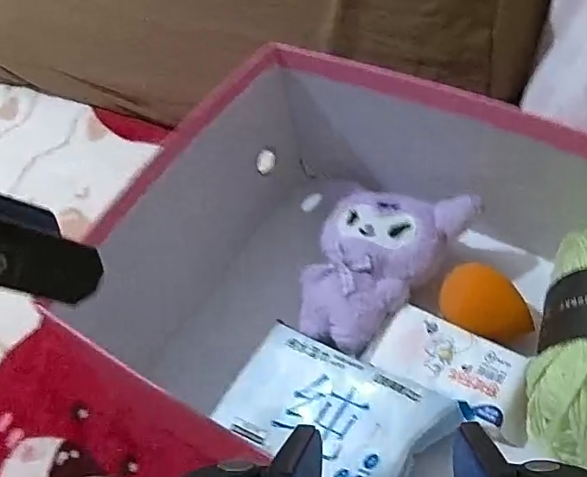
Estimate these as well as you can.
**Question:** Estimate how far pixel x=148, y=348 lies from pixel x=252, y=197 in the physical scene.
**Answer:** My estimate is 11.7 centimetres.

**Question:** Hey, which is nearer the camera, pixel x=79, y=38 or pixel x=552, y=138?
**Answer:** Should be pixel x=552, y=138.

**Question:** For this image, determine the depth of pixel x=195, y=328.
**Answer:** Depth: 38.8 centimetres.

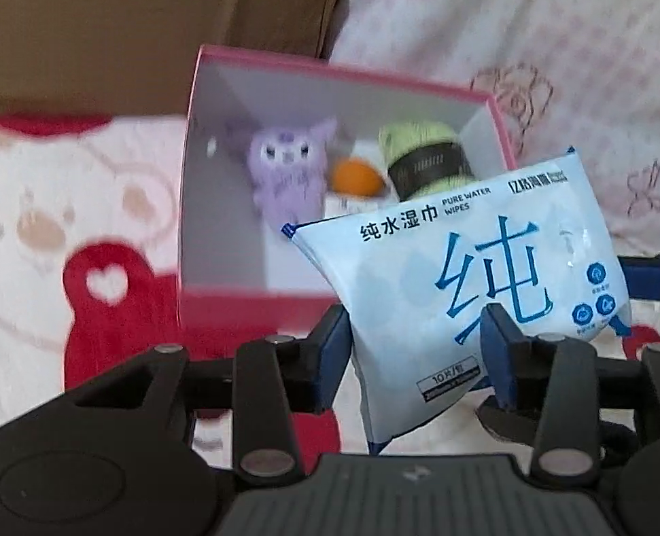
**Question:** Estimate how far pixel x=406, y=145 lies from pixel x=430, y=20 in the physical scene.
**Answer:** My estimate is 12.2 centimetres.

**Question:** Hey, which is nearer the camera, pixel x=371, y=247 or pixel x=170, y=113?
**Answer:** Should be pixel x=371, y=247.

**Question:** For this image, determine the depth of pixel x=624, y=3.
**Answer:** Depth: 38.1 centimetres.

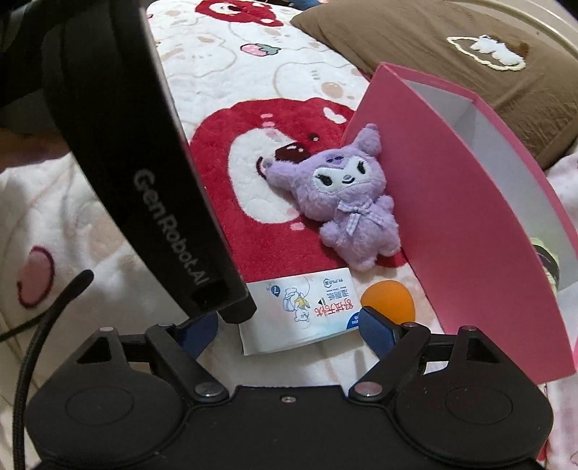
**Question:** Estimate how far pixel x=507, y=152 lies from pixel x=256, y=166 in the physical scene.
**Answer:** My estimate is 31.4 centimetres.

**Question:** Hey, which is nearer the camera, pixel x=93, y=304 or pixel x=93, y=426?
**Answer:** Should be pixel x=93, y=426.

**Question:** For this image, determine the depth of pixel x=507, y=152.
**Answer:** Depth: 24.2 centimetres.

